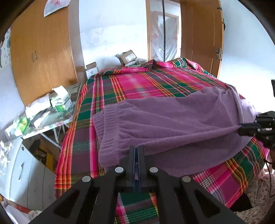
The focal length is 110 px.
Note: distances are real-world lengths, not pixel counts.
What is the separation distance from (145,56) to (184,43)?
3.084 feet

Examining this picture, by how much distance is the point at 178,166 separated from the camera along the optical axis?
131mm

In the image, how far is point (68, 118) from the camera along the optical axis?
451 mm

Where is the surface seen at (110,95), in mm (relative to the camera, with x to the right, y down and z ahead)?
(-83, -82, 324)

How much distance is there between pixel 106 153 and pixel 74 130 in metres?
0.137

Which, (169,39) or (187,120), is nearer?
(187,120)

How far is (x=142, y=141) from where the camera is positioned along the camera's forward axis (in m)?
0.140

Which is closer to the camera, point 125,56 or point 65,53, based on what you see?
point 65,53

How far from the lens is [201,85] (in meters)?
0.383

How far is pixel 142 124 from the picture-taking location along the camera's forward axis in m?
0.168

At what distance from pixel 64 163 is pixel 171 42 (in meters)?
2.267

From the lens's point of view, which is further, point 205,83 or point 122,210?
point 205,83

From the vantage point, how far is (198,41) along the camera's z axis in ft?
3.587

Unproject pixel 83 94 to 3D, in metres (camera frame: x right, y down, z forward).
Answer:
(-0.215, -0.108, 0.381)

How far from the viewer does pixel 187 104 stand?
22.4cm

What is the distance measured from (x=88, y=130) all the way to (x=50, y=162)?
34.25 inches

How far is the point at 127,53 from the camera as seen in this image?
3.964 feet

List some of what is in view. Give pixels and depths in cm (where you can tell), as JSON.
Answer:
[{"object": "wooden wardrobe", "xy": [43, 52]}, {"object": "plaid bedspread", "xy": [137, 86], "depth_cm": 36.5}, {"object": "cluttered side table", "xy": [51, 110], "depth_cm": 52.4}, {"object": "purple fleece garment", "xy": [171, 124], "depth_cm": 17.5}]
